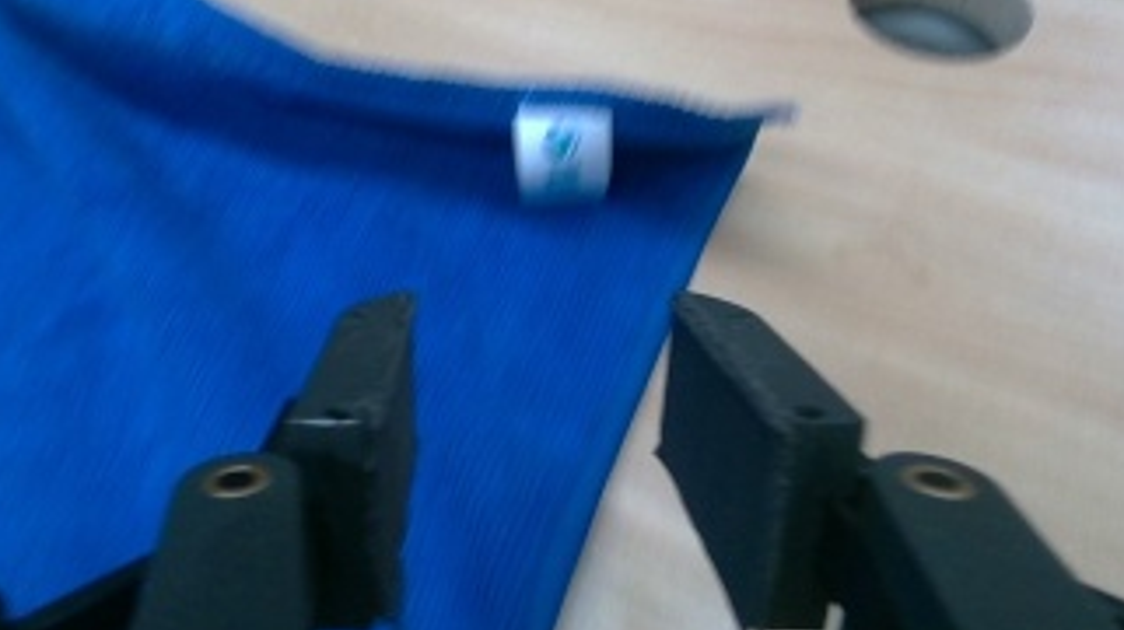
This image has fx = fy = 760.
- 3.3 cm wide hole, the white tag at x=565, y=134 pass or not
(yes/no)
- Yes
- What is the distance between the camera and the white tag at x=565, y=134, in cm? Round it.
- 17 cm
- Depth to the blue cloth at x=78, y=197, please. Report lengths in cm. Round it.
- 21 cm
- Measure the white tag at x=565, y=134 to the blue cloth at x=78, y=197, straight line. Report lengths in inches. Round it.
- 5 in
